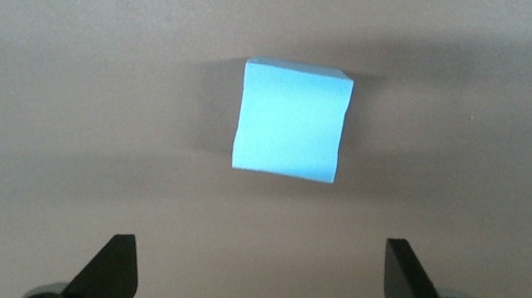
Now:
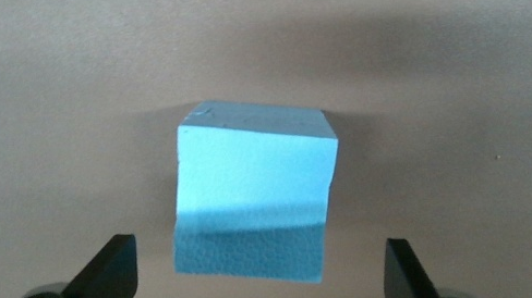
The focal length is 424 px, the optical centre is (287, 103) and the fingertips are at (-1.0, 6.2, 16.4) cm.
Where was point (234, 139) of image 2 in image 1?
[283, 75]
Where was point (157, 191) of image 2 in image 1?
[213, 127]
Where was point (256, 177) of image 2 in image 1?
[294, 103]
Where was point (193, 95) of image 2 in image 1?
[247, 51]
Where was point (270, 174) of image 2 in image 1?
[305, 103]
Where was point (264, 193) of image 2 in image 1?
[299, 116]
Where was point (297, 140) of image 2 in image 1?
[325, 79]
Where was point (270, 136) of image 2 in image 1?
[307, 75]
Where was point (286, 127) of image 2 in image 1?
[317, 72]
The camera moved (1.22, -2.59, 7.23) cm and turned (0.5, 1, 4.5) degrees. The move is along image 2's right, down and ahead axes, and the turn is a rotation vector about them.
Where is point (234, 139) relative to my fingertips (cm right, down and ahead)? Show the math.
In image 1: (283, 75)
Lens distortion: small
Without the rotation = (283, 75) rotated by (-0.5, -1, -4.5) degrees = (274, 79)
Disparity in y = 79 - 139 = -60 px
Pixels from centre = 79 - 103 = -24 px
Depth = (focal length · move down - pixels from centre · move ahead) / disparity = (424 · (-2.59) - (-24) · 7.23) / (-60) = (-1098.16 - (-173.52)) / (-60) = -924.64 / (-60) = 15.4 cm
Right of the camera = (x - centre x) · depth / focal length = (234 - 287) · 15.4 / 424 = -1.9 cm
Down from the camera = (y - centre y) · depth / focal length = (139 - 103) · 15.4 / 424 = 1.3 cm
From the fingertips = (right, down, depth) - fingertips = (-1.9, 1.3, 15.4) - (-1.0, 6.2, 16.4) = (-0.9, -4.9, -1.0) cm
Between the fingers? no
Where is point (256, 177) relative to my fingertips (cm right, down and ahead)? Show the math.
In image 1: (294, 103)
Lens distortion: small
Without the rotation = (294, 103) rotated by (-0.5, -1, -4.5) degrees = (287, 106)
Disparity in y = 106 - 177 = -71 px
Pixels from centre = 106 - 103 = 3 px
Depth = (focal length · move down - pixels from centre · move ahead) / disparity = (424 · (-2.59) - 3 · 7.23) / (-71) = (-1098.16 - 21.69) / (-71) = -1119.85 / (-71) = 15.8 cm
Right of the camera = (x - centre x) · depth / focal length = (256 - 287) · 15.8 / 424 = -1.2 cm
Down from the camera = (y - centre y) · depth / focal length = (177 - 103) · 15.8 / 424 = 2.8 cm
From the fingertips = (right, down, depth) - fingertips = (-1.2, 2.8, 15.8) - (-1.0, 6.2, 16.4) = (-0.2, -3.4, -0.6) cm
Between the fingers? no
